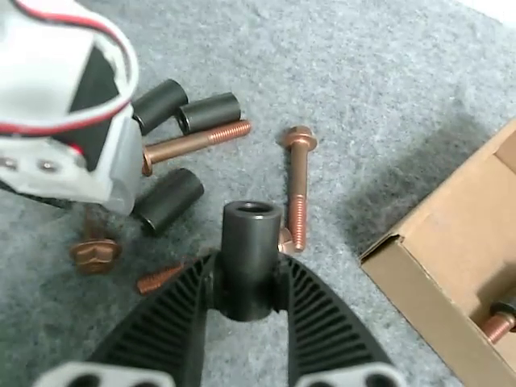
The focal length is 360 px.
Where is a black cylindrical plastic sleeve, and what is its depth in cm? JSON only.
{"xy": [203, 114], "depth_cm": 20.0}
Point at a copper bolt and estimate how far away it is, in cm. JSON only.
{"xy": [167, 149], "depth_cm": 18.7}
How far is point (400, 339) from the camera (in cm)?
17.7
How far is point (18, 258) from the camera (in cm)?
15.5
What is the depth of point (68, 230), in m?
0.165
